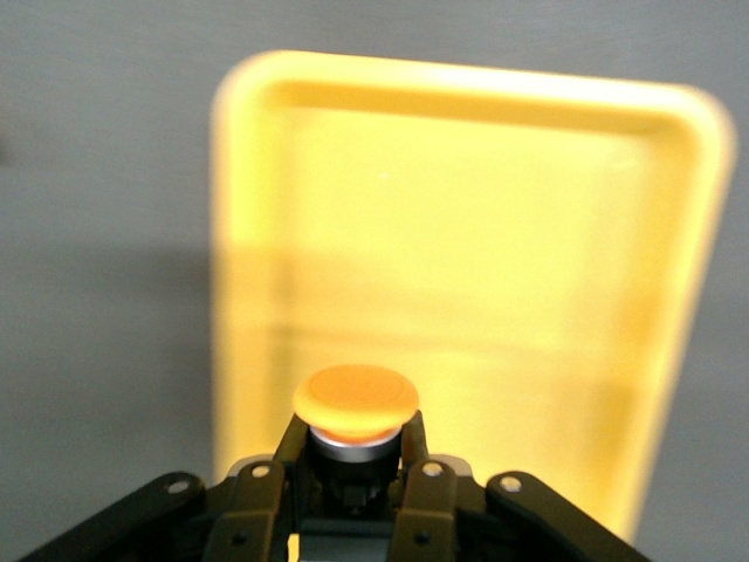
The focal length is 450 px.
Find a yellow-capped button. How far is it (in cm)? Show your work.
Pixel: (355, 403)
Edge pixels: (294, 404), (418, 404)
Span in pixels = 418 − 294 = 124 px
Physical span ≈ 3.7 cm
Distance = focal length × physical span ÷ span in pixels = 450 × 3.7 ÷ 124 = 13.4 cm
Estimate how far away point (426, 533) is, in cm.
8.7
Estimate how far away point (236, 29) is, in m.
0.249
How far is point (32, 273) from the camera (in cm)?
29.0
